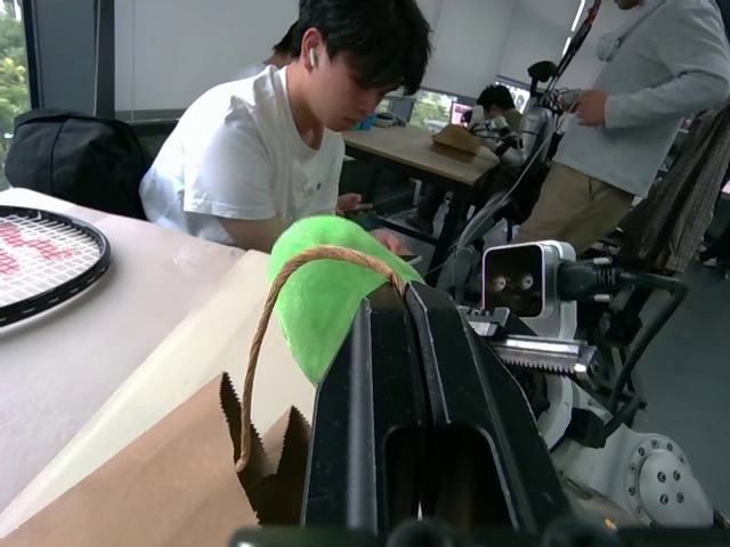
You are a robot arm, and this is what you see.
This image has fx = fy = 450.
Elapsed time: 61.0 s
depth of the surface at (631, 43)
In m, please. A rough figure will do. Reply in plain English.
Measured from the camera, the surface at (631, 43) is 1.24 metres away.
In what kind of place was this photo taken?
It was taken in an indoor workspace with tables, people and robotic equipment.
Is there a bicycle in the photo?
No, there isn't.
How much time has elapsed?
The elapsed time is 61.0 seconds.
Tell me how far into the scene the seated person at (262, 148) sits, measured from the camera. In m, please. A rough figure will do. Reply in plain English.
The distance from the camera to the seated person at (262, 148) comes out to 0.79 metres.
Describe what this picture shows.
A black gripper is near the twisted handle of a brown paper bag and a bright green object, with a badminton-style racket on the table, a young man in a white T-shirt looking down, and other people and robotic equipment in the room.
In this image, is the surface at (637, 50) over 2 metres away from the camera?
No.
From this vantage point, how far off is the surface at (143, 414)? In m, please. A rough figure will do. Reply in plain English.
In camera coordinates, the surface at (143, 414) has a depth of 0.37 metres.
